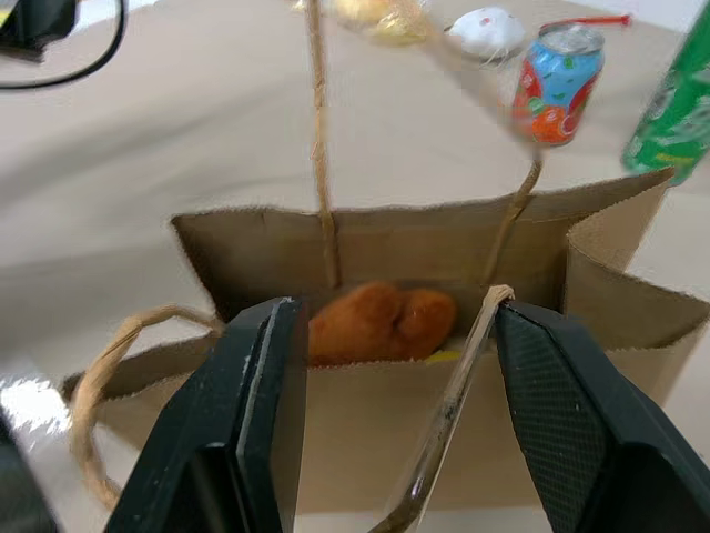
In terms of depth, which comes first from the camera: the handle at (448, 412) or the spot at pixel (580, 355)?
the spot at pixel (580, 355)
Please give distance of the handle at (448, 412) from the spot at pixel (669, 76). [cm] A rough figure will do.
35 cm
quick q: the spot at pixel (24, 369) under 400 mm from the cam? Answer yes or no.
yes
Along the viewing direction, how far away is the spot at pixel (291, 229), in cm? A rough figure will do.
20 cm
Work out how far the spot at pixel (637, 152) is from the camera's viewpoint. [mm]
355 mm
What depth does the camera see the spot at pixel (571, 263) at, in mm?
166 mm
